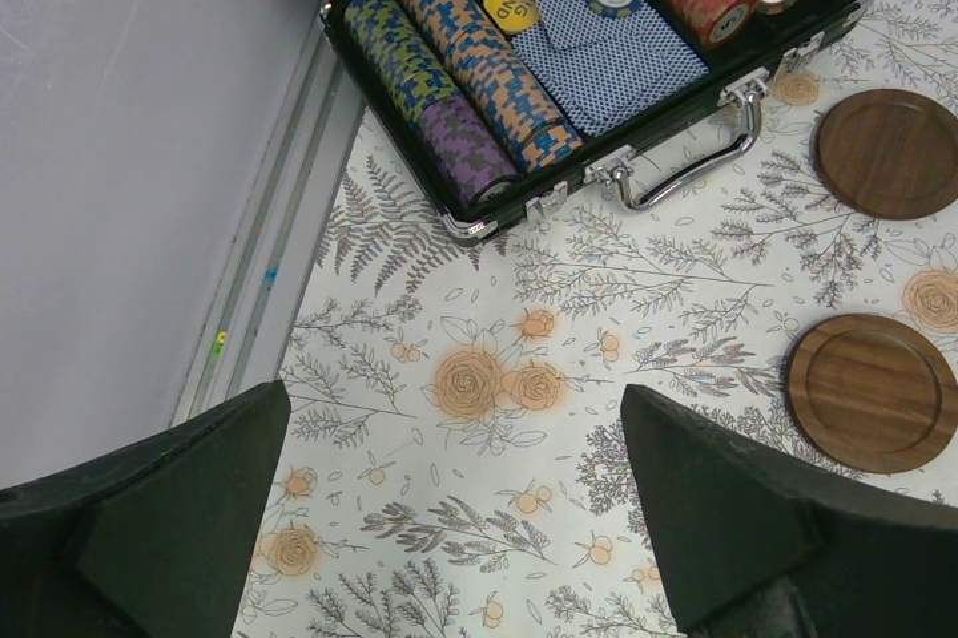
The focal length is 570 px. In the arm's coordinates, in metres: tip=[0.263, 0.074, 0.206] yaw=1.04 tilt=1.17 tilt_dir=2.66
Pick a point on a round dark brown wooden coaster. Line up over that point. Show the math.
Round dark brown wooden coaster: pixel (894, 152)
Where the gripper would land: (492, 454)
Offset right in the image ≈ 0.252 m
Offset up in the image ≈ 0.181 m
Image right, in the arm's axes = (cos(yaw), sin(yaw)) = (cos(1.04), sin(1.04)) = (0.506, 0.862)
Image up, in the arm's axes = (-sin(yaw), cos(yaw)) = (-0.862, 0.506)
Move = offset right * image right + offset up * image up = 0.252 * (0.506, 0.862) + 0.181 * (-0.862, 0.506) = (-0.029, 0.309) m
New position = tip + move = (0.263, 0.074) + (-0.029, 0.309) = (0.234, 0.383) m
Distance to move = sqrt((-0.029)^2 + 0.309^2) = 0.310 m
Already lined up (within 0.02 m)? 0.310 >= 0.02, so no
